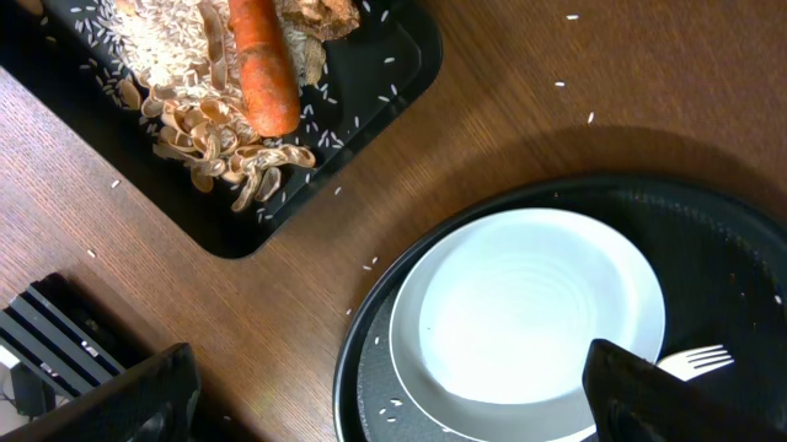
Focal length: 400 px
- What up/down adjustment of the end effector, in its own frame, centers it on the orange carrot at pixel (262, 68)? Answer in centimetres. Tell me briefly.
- Shift 5.2cm up.
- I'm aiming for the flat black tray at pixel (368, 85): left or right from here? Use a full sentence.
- The lateral correction needed for the flat black tray at pixel (368, 85) is to the left.
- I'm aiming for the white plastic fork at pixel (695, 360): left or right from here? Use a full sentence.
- The lateral correction needed for the white plastic fork at pixel (695, 360) is to the right.
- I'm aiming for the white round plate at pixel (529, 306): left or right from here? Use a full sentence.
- The lateral correction needed for the white round plate at pixel (529, 306) is to the right.
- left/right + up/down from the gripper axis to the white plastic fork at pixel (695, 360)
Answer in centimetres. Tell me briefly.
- Shift 22.3cm right and 14.9cm down.
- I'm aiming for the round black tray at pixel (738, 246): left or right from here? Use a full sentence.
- The lateral correction needed for the round black tray at pixel (738, 246) is to the right.
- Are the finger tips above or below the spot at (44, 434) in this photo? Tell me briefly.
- In the photo, the finger tips are above the spot at (44, 434).
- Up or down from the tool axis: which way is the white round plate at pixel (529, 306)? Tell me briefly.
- Go down.
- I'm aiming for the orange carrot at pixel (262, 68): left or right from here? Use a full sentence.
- The lateral correction needed for the orange carrot at pixel (262, 68) is to the left.
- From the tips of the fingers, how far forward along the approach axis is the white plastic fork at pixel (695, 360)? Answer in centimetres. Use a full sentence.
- The axial distance from the jaws to the white plastic fork at pixel (695, 360) is 14.7cm.
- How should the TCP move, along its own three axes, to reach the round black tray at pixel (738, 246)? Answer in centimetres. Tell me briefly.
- Shift 23.2cm right, 6.0cm down and 16.2cm forward.
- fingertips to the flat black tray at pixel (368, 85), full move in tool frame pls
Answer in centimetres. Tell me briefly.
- Shift 1.7cm left, 3.9cm up and 19.2cm forward.
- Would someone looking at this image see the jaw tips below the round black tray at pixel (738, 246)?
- Yes.
